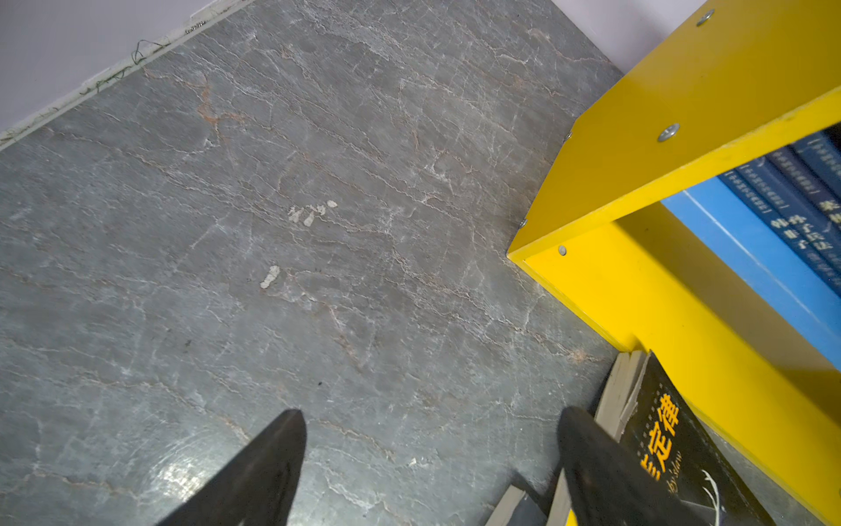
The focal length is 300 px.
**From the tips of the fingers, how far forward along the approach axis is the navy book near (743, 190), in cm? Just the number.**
9.3

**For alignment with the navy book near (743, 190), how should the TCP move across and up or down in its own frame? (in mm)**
right by 171, up by 47

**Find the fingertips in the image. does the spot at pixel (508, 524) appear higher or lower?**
lower

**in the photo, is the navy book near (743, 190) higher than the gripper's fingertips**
yes

